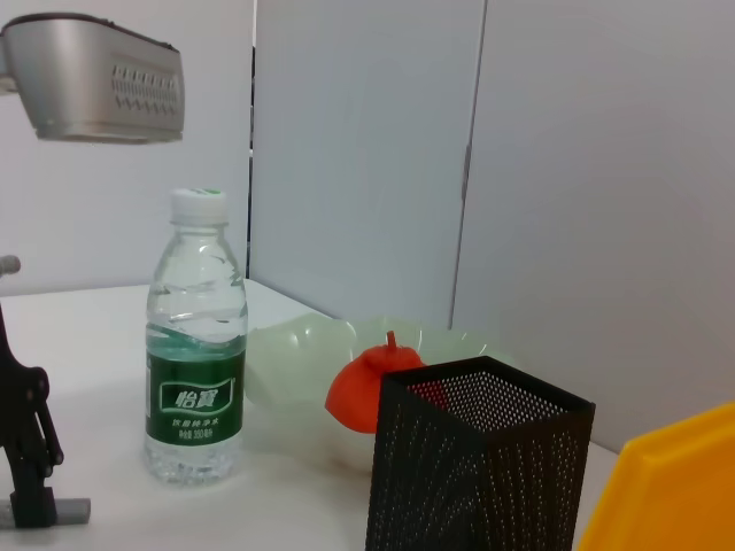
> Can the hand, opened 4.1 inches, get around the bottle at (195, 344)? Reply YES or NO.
YES
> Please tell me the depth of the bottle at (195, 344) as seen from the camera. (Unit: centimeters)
41 centimeters
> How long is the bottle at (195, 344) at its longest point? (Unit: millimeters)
178 millimeters
